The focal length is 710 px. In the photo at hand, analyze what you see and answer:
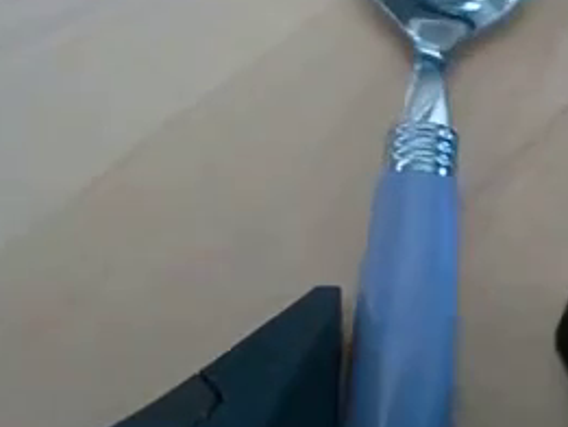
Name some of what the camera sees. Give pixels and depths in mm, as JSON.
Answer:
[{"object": "spoon", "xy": [423, 120], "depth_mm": 120}]

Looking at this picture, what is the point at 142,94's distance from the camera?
0.450ft

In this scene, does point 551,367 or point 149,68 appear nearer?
point 551,367

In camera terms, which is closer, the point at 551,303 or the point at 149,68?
the point at 551,303

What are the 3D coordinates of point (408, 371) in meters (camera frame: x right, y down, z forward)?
(0.018, 0.022, 0.099)

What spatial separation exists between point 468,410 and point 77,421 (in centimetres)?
6.1

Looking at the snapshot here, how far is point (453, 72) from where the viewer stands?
128mm

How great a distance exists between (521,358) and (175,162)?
69 millimetres

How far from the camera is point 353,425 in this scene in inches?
3.91

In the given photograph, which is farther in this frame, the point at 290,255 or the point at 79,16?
the point at 79,16

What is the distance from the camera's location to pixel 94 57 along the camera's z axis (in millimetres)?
142

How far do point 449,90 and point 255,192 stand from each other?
4.0 centimetres

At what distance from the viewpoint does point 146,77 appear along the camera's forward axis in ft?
0.455

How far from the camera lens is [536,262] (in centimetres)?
11.2

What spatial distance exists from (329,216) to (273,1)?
4.8cm

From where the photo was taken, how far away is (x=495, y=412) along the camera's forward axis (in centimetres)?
10.5

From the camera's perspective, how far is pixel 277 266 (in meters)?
0.120

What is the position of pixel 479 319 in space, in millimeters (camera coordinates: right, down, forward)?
(32, 17, 111)
